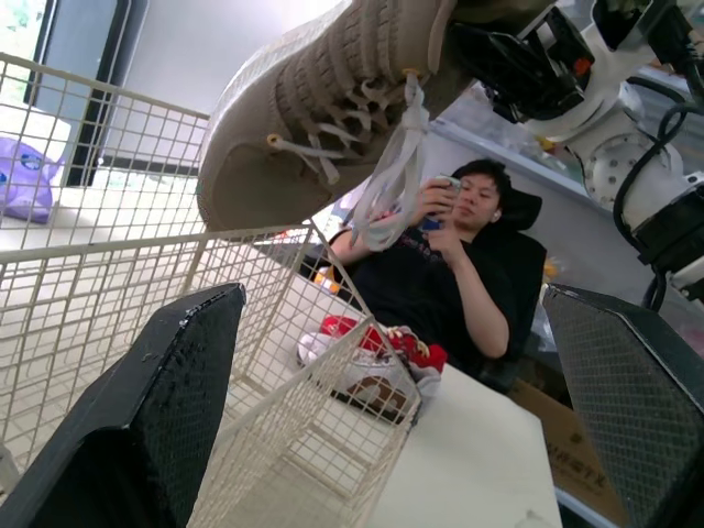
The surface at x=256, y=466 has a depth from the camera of 0.29m.
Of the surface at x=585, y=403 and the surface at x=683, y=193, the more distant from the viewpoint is the surface at x=683, y=193.
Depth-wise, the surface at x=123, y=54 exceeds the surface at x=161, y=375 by 0.80m.
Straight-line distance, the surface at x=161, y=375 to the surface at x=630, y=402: 0.07m.
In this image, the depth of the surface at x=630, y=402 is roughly 0.07m.
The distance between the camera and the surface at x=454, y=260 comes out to 1.02m.
